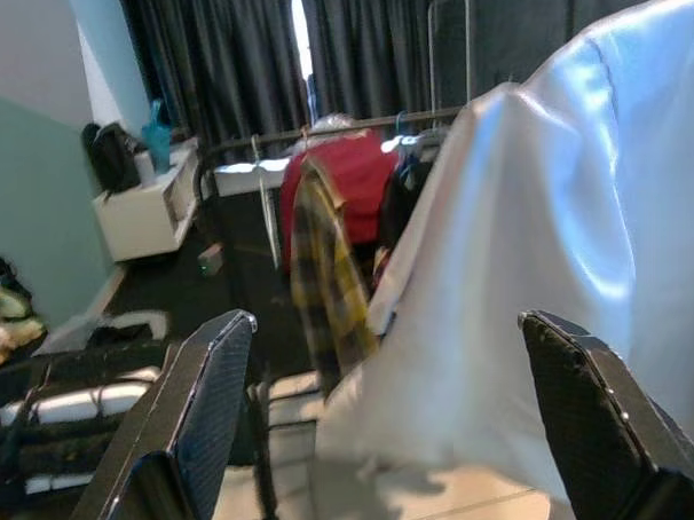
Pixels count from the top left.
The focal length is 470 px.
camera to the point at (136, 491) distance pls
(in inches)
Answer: 2.5 inches from the camera.
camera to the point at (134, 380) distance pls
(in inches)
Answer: 23.4 inches from the camera.
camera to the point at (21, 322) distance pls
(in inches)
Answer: 40.4 inches from the camera.
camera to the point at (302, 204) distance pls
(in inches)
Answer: 40.0 inches from the camera.
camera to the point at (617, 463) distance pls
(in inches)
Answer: 2.8 inches from the camera.
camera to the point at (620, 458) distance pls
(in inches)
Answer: 2.8 inches from the camera.
